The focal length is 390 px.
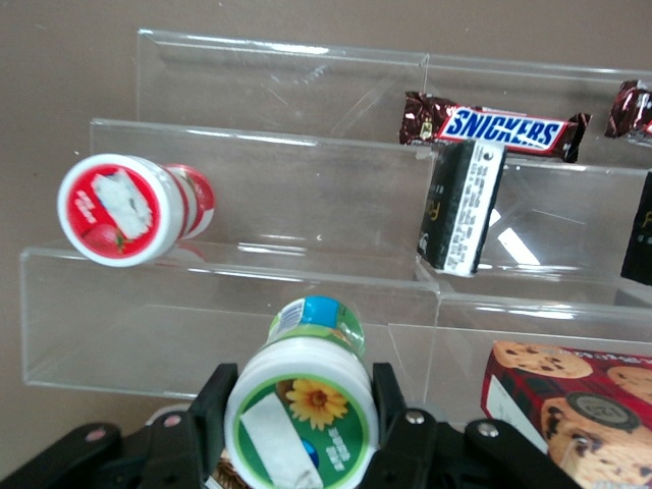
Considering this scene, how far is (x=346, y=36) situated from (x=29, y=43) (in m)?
0.27

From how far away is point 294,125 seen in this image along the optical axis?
0.34 metres

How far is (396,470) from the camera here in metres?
0.08

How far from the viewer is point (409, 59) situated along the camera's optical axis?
1.104ft

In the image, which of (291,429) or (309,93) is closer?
(291,429)

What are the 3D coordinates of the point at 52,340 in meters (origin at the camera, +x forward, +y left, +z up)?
(0.226, 0.162, -0.056)

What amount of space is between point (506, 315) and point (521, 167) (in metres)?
0.16

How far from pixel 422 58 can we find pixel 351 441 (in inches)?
12.39

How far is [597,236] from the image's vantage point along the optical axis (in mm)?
331

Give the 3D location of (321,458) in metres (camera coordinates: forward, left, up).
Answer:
(0.130, 0.003, -0.072)

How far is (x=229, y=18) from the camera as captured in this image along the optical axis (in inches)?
13.09

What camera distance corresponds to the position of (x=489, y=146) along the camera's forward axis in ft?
0.68

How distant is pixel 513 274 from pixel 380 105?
0.19 metres

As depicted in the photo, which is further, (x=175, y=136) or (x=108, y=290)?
(x=175, y=136)

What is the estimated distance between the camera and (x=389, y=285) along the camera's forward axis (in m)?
0.23

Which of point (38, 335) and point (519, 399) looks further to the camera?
point (38, 335)

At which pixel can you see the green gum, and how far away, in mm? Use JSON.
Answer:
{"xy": [303, 408], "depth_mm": 129}

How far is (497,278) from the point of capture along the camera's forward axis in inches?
13.58
